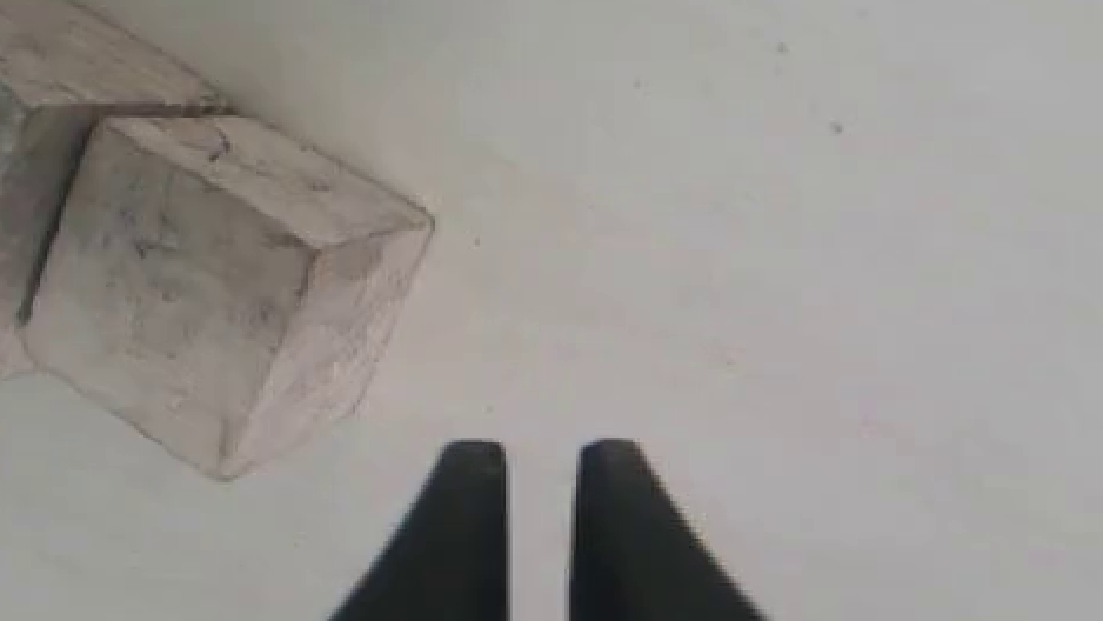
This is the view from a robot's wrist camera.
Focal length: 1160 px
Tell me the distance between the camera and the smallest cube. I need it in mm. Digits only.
162
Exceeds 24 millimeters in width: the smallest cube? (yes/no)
Yes
